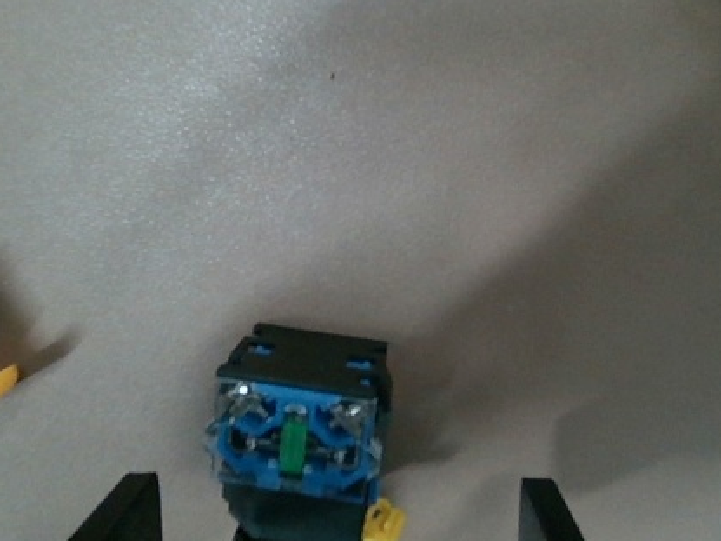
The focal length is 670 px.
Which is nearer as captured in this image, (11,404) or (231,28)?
(231,28)

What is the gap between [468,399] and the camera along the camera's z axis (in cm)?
16.0

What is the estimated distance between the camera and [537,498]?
13.7 cm

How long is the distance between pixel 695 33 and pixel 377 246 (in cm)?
7.8

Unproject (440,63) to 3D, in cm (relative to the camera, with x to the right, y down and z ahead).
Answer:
(1.7, -4.3, 13.7)

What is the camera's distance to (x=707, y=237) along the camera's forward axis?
13.9 cm

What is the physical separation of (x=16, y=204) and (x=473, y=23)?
114 mm

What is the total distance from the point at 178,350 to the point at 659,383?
0.375 ft

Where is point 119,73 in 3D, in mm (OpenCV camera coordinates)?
(-53, -43, 149)

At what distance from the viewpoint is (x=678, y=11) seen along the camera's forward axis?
126 mm

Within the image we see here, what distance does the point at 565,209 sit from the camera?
0.142 meters

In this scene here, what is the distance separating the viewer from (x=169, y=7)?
0.143 meters

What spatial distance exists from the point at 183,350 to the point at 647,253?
0.364ft

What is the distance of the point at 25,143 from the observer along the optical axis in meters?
0.157

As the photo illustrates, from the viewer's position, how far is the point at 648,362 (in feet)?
0.492

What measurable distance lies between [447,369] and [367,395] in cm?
3.2

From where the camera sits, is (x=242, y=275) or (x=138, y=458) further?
(x=138, y=458)

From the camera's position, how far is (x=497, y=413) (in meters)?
0.160

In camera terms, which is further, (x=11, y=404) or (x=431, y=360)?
(x=11, y=404)

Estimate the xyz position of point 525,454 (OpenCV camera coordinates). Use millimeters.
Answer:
(40, 44, 162)

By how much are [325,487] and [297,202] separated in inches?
2.41
